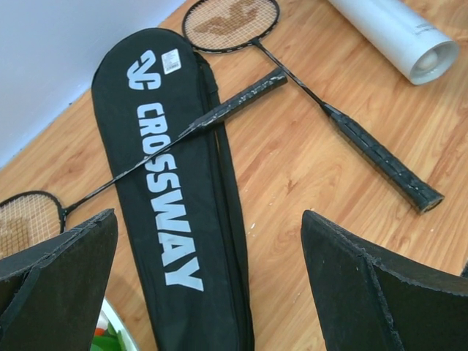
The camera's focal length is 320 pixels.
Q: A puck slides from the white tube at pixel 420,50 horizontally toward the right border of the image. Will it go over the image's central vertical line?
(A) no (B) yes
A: (A) no
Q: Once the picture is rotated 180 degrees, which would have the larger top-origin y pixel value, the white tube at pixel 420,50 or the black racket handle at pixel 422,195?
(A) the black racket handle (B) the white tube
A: (B) the white tube
